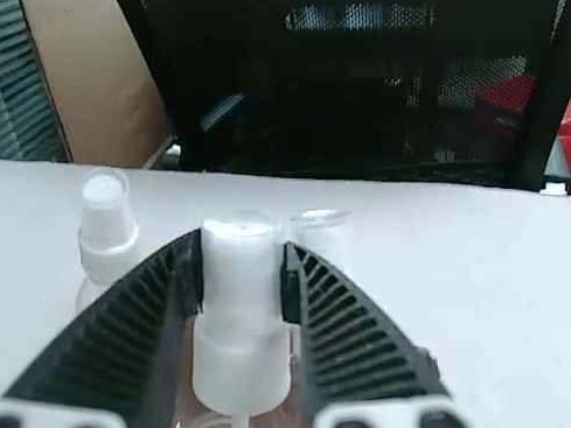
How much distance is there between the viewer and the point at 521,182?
0.630 m

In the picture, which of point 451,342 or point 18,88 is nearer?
point 451,342

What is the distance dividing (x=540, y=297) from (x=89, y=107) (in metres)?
0.886

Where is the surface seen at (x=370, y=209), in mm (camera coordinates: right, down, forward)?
(71, -4, 454)

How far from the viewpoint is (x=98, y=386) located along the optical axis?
0.087 metres

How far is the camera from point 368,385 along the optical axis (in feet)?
0.292

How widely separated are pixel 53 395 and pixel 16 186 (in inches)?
20.48

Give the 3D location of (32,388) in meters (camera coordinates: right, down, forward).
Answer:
(-0.040, 0.028, 0.083)

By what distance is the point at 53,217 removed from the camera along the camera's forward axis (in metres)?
0.480

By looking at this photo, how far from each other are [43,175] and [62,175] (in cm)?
2.3

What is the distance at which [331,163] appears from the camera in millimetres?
669

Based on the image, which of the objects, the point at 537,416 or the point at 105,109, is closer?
the point at 537,416

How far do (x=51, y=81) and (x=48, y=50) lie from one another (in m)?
0.052

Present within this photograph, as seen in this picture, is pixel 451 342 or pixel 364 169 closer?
pixel 451 342

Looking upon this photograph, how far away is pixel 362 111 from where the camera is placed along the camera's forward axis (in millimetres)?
617

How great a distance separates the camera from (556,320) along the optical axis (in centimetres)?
33.9

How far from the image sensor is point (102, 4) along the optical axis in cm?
101.3
